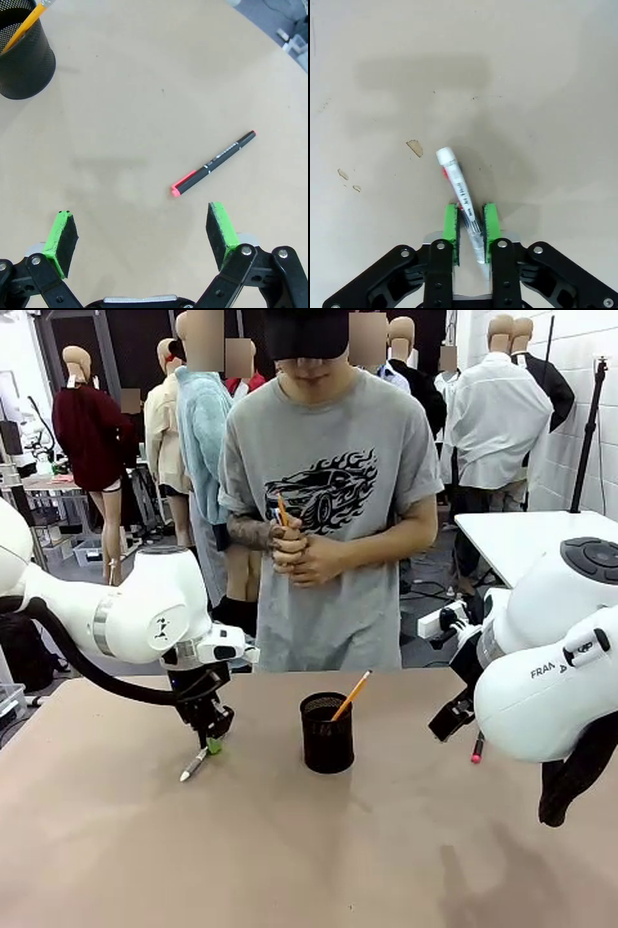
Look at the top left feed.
Say the depth of the dark pen at 213,163. Use centimeters. Number only.
Answer: 25.4
Distance from the dark pen at 213,163 to point 207,190 in centimeters? Number only.
Answer: 3.3
Let me check the distance from point 21,81 to point 169,72. Use centimeters. Number only.
Answer: 16.7
Is the gap between the camera and point 21,81 smaller than 44 centimetres? Answer yes or no.
Answer: Yes
Please report the distance between the lens and point 111,185. Use centimeters. Number only.
Answer: 24.0
Which object, point 64,178 or point 171,77, has more distance to the camera?
Answer: point 171,77
What is the depth value of point 169,72 in centimeters? Number only.
Answer: 26.9
What is the distance between the camera and point 148,112 in centimeters? Number only.
Answer: 25.7
